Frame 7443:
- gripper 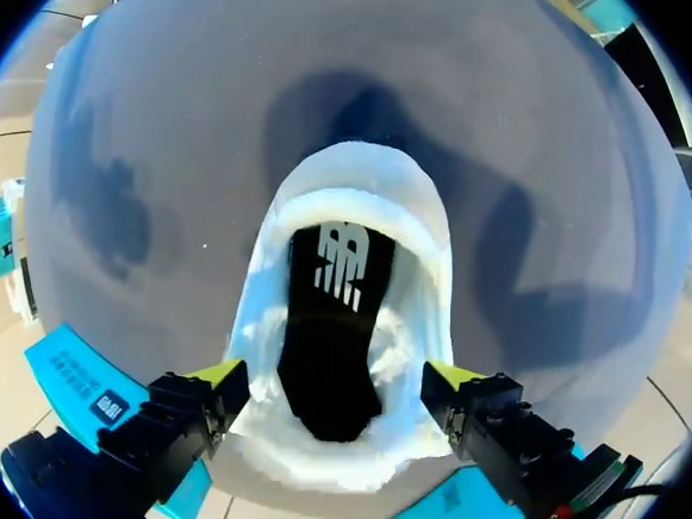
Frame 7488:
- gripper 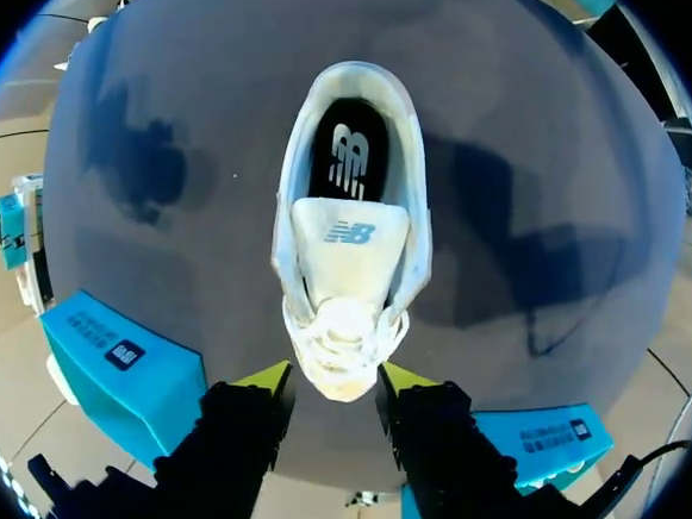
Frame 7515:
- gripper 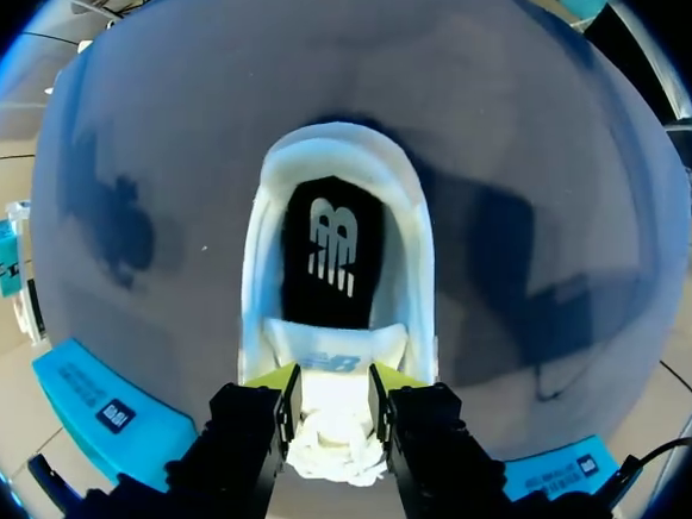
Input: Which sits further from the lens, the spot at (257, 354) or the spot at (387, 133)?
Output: The spot at (387, 133)
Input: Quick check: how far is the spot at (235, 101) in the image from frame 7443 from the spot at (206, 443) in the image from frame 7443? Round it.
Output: About 21 cm
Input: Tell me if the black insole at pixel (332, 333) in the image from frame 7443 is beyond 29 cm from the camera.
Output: Nope
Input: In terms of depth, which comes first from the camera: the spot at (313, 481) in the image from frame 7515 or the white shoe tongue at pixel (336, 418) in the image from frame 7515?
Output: The white shoe tongue at pixel (336, 418) in the image from frame 7515
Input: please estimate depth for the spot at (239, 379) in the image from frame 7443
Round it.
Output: About 9 cm
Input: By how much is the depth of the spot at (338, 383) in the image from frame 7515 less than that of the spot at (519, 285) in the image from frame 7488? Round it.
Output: 12 cm
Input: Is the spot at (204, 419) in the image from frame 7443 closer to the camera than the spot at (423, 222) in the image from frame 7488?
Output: Yep
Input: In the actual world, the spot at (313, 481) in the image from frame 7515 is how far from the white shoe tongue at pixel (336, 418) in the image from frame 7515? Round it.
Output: About 27 cm
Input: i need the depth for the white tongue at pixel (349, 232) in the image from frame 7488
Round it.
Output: About 14 cm
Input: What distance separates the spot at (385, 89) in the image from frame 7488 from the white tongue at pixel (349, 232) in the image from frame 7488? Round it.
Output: About 8 cm
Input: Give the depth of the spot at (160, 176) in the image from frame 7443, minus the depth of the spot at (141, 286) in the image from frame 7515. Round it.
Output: -4 cm
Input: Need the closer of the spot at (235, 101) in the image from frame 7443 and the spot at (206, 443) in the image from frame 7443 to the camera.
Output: The spot at (206, 443) in the image from frame 7443
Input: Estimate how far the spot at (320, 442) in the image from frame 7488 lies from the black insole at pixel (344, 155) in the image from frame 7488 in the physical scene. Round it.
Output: About 41 cm
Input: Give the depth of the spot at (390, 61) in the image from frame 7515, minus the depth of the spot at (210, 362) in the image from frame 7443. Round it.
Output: -6 cm
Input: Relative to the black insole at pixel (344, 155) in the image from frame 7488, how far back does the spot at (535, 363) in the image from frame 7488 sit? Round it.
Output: About 8 cm
